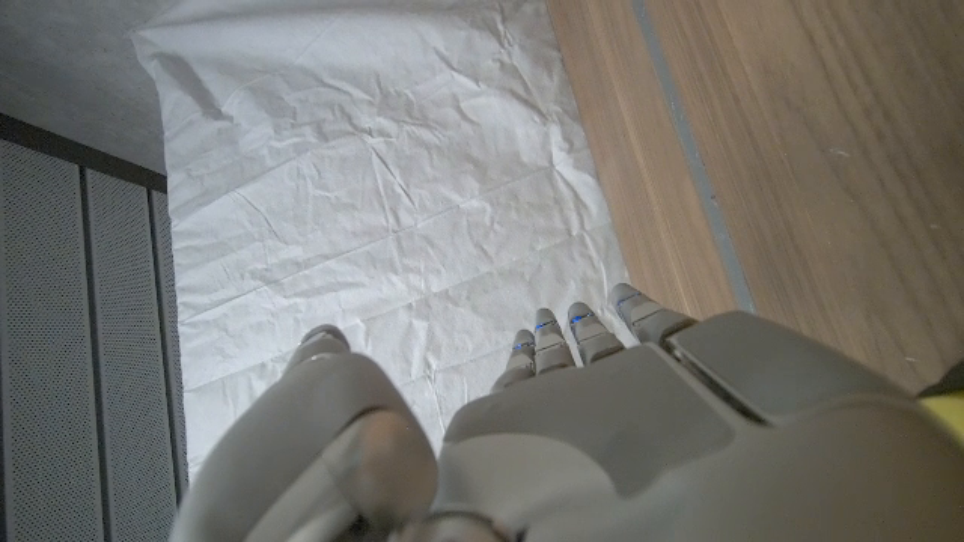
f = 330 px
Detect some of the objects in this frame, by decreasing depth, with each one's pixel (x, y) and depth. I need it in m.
gray perforated panel: [137, 450]; 1.093 m
white crumpled sheet: [416, 179]; 0.590 m

